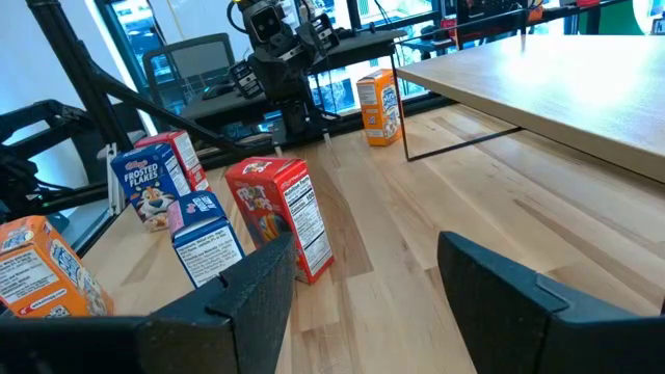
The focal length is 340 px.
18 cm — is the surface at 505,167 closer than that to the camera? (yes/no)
No

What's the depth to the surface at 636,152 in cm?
15.4

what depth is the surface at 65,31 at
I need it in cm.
58.4

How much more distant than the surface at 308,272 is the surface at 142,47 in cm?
288.8

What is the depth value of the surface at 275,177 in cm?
28.8

